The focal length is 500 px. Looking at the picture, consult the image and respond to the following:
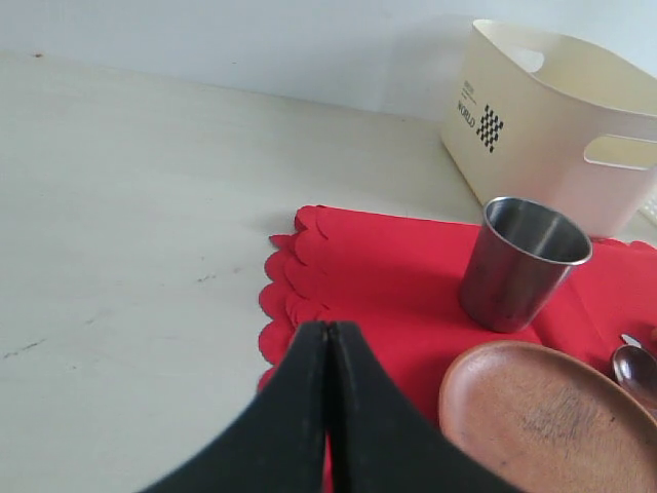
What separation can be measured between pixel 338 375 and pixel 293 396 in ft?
0.041

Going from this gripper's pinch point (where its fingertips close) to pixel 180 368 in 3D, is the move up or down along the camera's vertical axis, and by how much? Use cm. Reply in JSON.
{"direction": "down", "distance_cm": 5.2}

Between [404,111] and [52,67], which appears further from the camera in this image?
[404,111]

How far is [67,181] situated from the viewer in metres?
0.416

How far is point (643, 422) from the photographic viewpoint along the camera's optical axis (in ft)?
1.006

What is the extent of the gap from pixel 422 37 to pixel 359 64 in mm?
80

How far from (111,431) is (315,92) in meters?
0.484

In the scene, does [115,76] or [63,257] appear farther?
[115,76]

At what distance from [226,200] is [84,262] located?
12.8 cm

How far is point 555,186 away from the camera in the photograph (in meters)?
0.455

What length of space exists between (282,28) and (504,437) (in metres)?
0.488

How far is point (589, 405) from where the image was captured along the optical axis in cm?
31.9

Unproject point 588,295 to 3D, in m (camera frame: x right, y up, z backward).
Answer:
(0.222, -0.061, -0.433)

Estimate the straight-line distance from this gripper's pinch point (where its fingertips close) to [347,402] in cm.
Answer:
3.8

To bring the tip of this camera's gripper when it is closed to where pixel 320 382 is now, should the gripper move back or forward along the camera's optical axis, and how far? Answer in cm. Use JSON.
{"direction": "back", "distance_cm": 3.1}

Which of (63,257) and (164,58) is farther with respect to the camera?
(164,58)

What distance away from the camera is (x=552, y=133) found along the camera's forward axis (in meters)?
0.441

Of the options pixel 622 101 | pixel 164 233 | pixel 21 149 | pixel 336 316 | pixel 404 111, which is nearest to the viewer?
pixel 336 316

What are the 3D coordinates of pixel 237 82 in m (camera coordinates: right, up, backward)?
(-0.111, 0.176, -0.632)

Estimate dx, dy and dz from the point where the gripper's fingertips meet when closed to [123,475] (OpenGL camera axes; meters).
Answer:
(-0.098, -0.087, -0.123)

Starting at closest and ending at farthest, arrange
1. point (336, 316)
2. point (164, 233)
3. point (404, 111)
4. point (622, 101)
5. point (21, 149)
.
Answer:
point (336, 316)
point (164, 233)
point (21, 149)
point (622, 101)
point (404, 111)

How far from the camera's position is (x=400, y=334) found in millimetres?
348

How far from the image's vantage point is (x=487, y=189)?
519 mm

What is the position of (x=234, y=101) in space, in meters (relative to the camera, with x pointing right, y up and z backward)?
(-0.110, 0.147, -0.606)

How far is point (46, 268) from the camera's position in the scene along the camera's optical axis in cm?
33.5

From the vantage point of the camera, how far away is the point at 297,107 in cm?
63.0

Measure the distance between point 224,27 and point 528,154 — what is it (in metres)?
0.366
